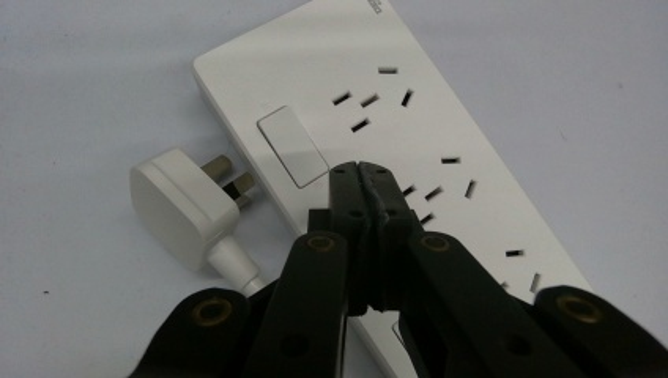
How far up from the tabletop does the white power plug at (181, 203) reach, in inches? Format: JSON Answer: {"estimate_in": 1.5}
